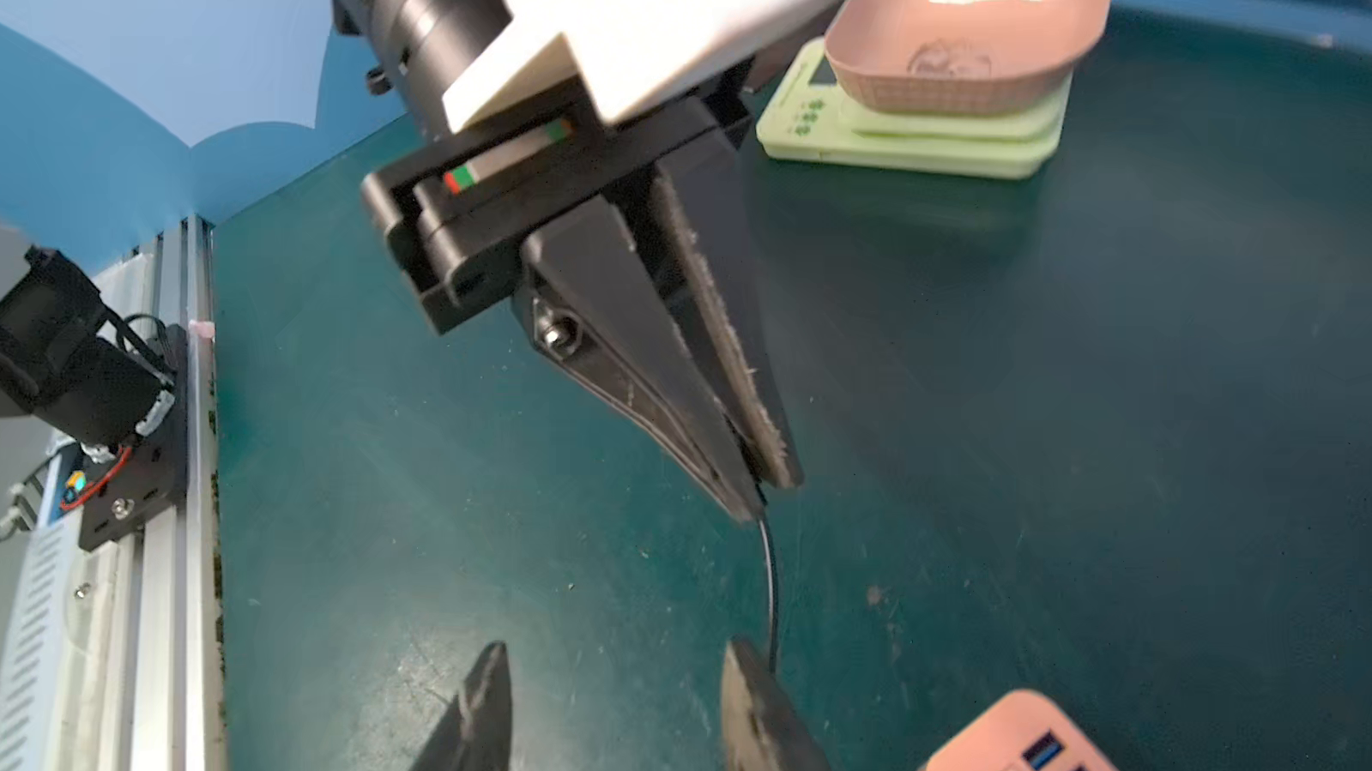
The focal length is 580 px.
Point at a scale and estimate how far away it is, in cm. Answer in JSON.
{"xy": [812, 123], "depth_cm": 42.4}
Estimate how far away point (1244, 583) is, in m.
0.214
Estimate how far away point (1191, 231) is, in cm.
30.9
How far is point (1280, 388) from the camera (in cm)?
25.1
